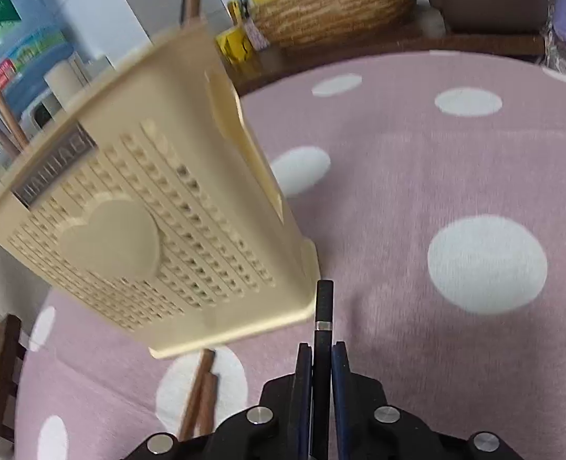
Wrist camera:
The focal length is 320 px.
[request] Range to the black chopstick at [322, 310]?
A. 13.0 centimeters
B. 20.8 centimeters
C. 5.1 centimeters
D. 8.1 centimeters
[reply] A
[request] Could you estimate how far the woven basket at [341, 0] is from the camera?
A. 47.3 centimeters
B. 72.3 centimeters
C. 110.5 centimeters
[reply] A
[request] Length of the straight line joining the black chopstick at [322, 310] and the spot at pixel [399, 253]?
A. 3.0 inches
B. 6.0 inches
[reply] A
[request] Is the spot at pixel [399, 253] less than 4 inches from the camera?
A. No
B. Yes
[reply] A
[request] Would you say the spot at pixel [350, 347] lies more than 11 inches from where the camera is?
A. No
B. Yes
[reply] A
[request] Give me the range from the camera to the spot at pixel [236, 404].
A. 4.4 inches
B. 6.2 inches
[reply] B
